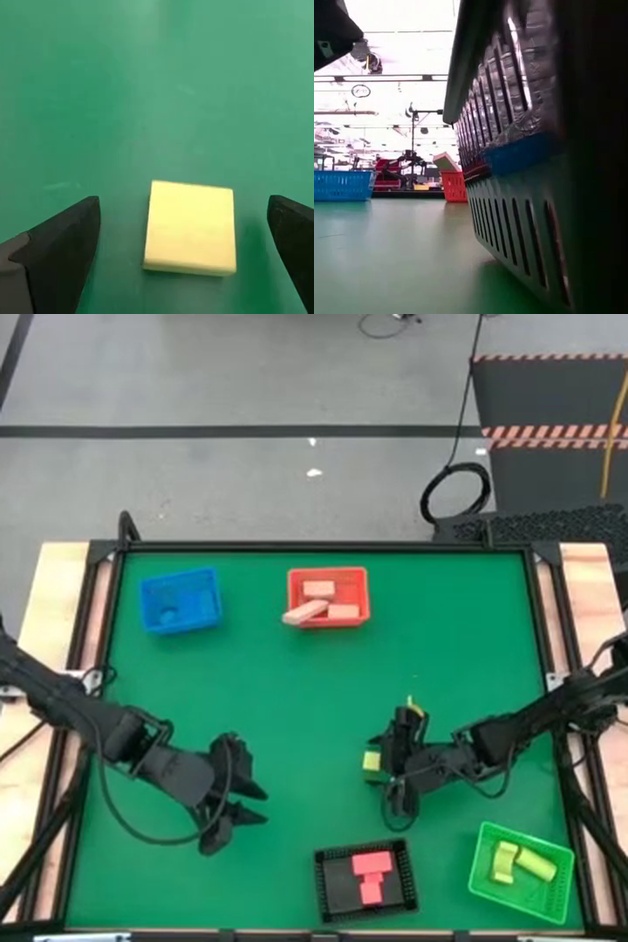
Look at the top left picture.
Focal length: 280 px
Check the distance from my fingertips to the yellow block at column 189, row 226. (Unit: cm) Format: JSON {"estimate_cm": 1.6}
